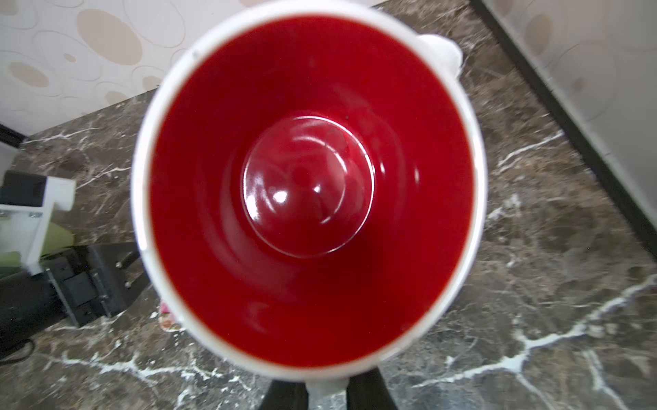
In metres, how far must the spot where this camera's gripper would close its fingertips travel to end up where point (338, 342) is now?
0.029

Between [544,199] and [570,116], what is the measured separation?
186mm

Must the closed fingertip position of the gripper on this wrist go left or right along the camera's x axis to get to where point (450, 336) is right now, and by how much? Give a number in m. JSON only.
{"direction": "right", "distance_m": 0.133}

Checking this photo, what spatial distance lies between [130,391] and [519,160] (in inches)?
23.13

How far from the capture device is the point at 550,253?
0.255 m

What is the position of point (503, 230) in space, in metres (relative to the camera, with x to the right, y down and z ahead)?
(0.208, 0.031, 0.274)

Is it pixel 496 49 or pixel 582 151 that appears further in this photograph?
pixel 496 49

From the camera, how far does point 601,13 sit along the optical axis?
0.959 ft

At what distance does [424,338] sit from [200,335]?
0.264m

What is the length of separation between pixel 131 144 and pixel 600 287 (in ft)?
2.561

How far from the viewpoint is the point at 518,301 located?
0.246 metres

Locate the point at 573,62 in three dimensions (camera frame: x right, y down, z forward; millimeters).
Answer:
(362, -195, 339)

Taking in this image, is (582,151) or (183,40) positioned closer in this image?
(582,151)

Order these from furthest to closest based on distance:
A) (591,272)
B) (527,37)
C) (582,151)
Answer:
1. (527,37)
2. (582,151)
3. (591,272)

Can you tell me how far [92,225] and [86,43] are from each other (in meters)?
0.369

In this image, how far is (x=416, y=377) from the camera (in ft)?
0.795

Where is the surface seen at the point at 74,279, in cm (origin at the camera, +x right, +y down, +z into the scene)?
(-23.9, 6.8, 21.6)

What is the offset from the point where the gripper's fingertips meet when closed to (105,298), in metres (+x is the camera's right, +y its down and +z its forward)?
(-0.220, 0.039, 0.132)

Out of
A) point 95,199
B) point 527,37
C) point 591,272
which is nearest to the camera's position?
point 591,272

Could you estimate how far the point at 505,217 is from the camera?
27.9 cm

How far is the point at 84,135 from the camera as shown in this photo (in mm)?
553

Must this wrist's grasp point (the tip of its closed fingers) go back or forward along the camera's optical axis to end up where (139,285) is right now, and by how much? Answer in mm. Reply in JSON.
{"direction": "forward", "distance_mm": 155}

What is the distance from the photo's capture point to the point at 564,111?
1.189 ft

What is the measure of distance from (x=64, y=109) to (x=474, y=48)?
0.954m

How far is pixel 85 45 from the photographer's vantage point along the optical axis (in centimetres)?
49.3

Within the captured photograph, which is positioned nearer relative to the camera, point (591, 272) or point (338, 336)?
point (338, 336)

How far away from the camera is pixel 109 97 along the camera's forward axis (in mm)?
592
